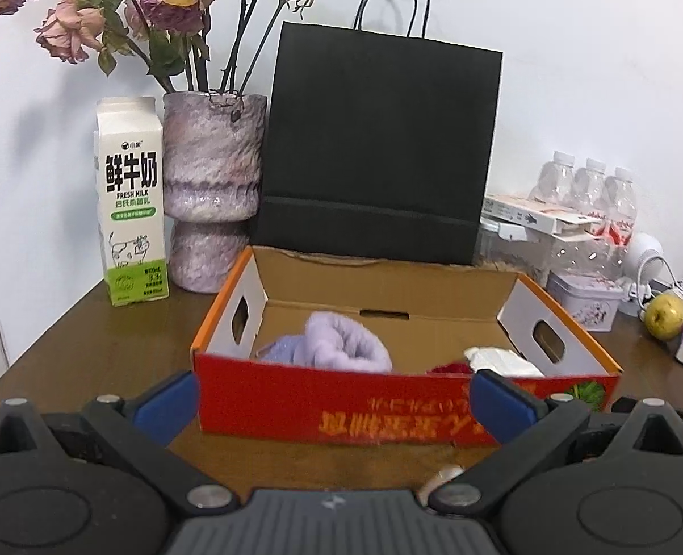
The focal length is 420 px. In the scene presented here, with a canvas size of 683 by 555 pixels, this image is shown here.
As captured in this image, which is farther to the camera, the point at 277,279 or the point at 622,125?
the point at 622,125

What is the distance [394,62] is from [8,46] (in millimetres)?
631

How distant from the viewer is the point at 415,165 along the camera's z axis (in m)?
0.454

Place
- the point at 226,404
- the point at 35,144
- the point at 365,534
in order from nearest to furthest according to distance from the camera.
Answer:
the point at 365,534
the point at 226,404
the point at 35,144

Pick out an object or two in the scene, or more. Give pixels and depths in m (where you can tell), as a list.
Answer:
- lilac fluffy roll (346, 344)
- cardboard box (403, 404): 0.276 m

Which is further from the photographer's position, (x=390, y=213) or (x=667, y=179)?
(x=667, y=179)

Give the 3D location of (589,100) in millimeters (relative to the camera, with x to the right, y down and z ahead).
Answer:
(382, -270, 529)

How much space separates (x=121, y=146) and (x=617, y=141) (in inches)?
27.56

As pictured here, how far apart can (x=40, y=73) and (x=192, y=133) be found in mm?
359

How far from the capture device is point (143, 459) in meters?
0.068

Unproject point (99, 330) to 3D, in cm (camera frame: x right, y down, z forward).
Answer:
(-25.3, 5.7, 38.9)

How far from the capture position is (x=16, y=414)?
0.234 ft

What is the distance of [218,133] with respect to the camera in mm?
424

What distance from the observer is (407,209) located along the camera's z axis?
47.2cm

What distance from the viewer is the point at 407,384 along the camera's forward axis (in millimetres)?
269

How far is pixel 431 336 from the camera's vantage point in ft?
1.530

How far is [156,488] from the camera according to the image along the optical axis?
6.1 cm
